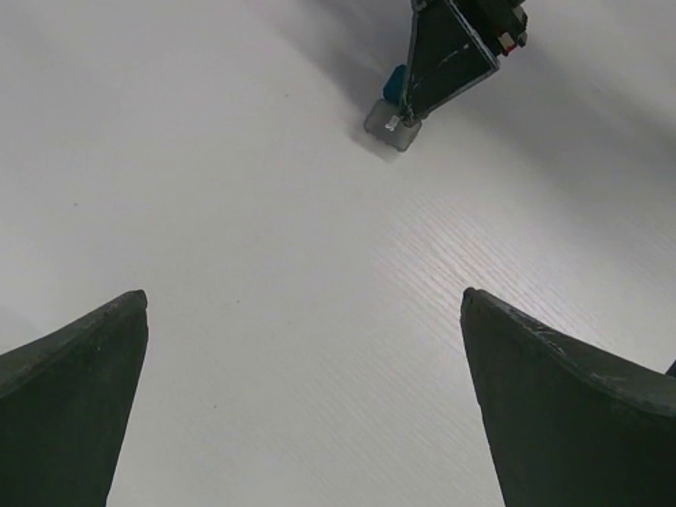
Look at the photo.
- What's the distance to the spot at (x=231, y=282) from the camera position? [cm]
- 39.5 centimetres
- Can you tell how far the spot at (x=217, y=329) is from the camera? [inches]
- 15.2 inches
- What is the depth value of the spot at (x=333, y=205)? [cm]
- 41.2 centimetres
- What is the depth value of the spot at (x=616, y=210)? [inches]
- 16.9 inches
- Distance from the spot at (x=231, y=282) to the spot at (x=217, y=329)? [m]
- 0.035 metres
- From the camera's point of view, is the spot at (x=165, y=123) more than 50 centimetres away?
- no
